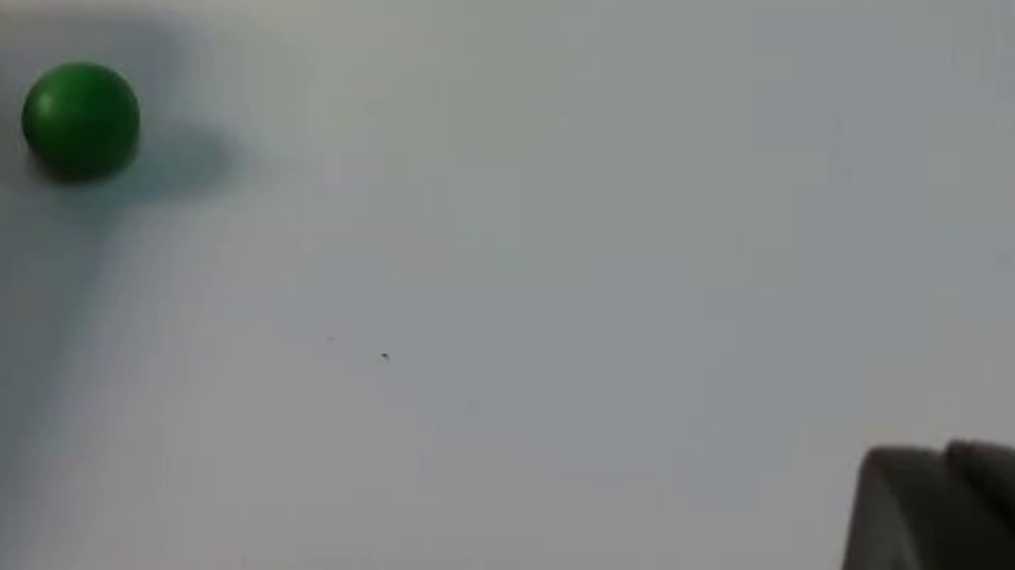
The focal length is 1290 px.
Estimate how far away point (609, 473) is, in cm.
41.4
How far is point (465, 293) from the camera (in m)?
0.464
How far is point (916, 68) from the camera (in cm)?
53.4
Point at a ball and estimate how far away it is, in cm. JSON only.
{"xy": [83, 119], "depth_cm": 48.0}
